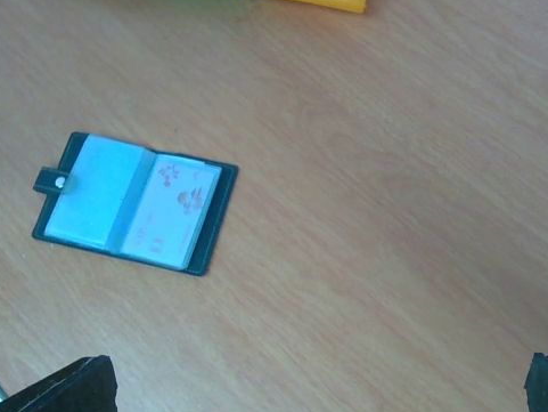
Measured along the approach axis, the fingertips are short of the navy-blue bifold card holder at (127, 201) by 0.28 m.
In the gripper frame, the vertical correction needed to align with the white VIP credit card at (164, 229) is 0.10 m down.
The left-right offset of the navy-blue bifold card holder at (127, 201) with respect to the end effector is 0.17 m to the left.
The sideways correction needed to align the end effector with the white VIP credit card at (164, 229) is 0.13 m to the left.
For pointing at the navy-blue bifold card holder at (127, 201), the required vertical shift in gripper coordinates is down.
